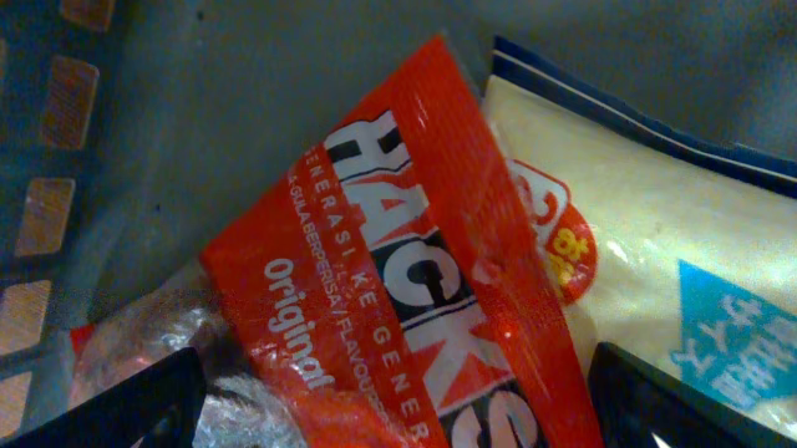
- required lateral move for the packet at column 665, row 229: right
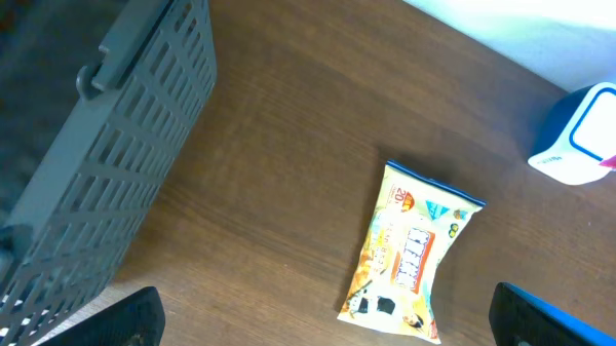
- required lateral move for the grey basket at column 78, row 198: left
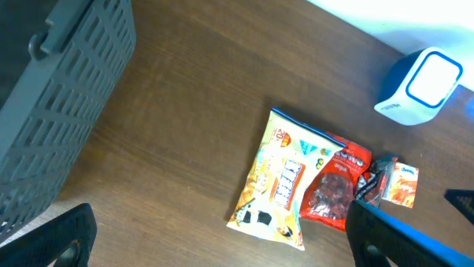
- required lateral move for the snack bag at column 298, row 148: right
